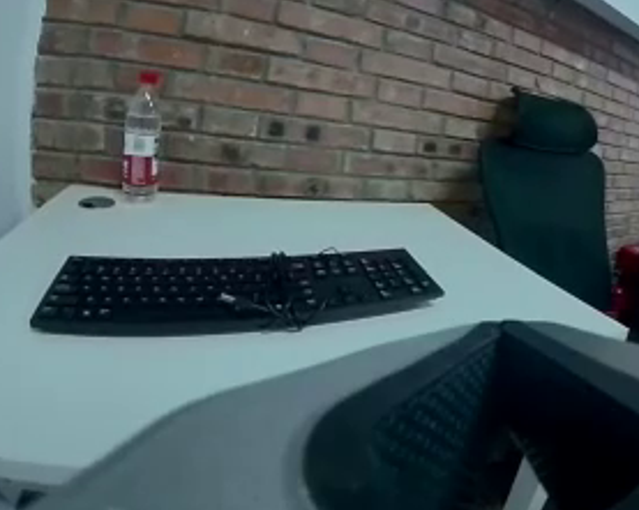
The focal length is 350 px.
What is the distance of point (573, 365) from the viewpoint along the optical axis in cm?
7.1

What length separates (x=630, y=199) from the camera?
1.05 meters

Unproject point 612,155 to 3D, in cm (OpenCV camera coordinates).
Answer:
(105.6, -33.0, 93.8)

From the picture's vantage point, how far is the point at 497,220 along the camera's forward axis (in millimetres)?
707

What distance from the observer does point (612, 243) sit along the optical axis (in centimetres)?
112.6

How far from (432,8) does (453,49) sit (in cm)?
11.7

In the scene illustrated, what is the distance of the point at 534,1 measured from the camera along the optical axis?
66.4 centimetres

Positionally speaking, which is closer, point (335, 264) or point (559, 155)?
point (335, 264)

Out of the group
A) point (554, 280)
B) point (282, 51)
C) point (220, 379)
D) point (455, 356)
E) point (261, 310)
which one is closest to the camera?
point (455, 356)

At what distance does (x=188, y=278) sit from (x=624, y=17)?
1231 millimetres

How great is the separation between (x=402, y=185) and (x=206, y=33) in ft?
1.79

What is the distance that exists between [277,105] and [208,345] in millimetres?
522

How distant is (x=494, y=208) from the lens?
0.70m

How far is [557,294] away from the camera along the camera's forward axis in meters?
0.45

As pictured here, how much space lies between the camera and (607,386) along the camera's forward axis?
59 millimetres

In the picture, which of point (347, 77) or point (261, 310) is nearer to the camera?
point (261, 310)

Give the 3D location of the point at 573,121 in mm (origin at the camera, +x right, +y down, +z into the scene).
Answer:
(656, -344, 709)
